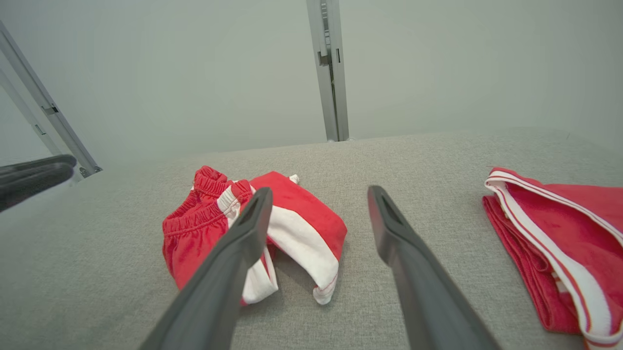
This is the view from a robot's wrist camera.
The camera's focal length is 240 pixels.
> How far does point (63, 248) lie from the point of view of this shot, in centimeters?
32.0cm, roughly.
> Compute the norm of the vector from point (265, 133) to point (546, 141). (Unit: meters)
Straight line: 0.687m.
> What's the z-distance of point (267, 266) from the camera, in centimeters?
That's 19.9cm.
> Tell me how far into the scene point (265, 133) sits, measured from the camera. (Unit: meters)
About 0.804m.
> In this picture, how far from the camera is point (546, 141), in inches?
It's 14.2in away.
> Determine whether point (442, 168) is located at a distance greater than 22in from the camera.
no
